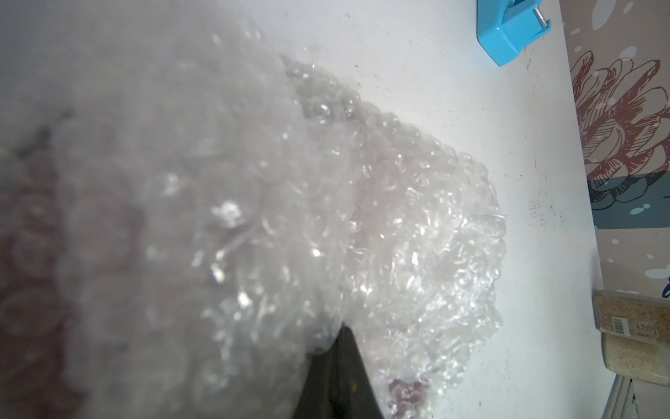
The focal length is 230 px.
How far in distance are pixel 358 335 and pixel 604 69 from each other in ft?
2.101

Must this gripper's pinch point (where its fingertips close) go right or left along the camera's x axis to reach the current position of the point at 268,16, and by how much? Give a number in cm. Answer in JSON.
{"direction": "left", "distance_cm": 2.8}

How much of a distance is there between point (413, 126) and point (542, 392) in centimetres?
27.8

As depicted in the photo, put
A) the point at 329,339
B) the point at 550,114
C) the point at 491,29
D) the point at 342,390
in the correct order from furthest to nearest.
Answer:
the point at 550,114 → the point at 491,29 → the point at 329,339 → the point at 342,390

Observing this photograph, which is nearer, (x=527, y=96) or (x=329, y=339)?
(x=329, y=339)

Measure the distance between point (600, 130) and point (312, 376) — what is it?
0.650 meters

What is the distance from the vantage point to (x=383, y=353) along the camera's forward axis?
0.108m

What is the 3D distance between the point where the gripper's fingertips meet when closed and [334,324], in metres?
0.007

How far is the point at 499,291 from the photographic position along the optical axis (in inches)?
7.82

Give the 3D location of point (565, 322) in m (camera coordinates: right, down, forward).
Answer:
(0.278, 0.131, 0.279)

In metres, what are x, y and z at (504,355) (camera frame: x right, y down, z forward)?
(0.142, 0.116, 0.194)

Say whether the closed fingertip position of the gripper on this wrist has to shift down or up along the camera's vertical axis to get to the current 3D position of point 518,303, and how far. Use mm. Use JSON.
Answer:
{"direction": "down", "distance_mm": 34}

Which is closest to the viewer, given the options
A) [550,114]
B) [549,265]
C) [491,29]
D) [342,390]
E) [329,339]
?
[342,390]

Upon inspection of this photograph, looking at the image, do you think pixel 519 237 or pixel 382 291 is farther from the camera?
pixel 519 237

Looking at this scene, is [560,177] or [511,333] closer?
[511,333]

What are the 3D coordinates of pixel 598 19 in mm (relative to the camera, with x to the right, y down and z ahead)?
(475, -313, 418)

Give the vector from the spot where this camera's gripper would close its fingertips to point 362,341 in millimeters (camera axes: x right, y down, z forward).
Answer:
(13, 5, 7)

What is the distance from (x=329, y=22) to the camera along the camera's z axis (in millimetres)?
120

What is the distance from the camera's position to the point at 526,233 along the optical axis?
0.237 meters

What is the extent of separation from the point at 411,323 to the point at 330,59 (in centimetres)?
12.8

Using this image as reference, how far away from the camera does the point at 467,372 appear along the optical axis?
6.42 inches

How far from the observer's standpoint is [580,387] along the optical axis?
0.943 feet

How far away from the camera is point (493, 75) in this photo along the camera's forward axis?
0.738 ft

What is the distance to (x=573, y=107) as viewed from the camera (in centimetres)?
39.1

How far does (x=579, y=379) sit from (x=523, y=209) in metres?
0.230

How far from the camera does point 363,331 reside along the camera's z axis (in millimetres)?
102

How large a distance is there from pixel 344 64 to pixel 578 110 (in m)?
0.585
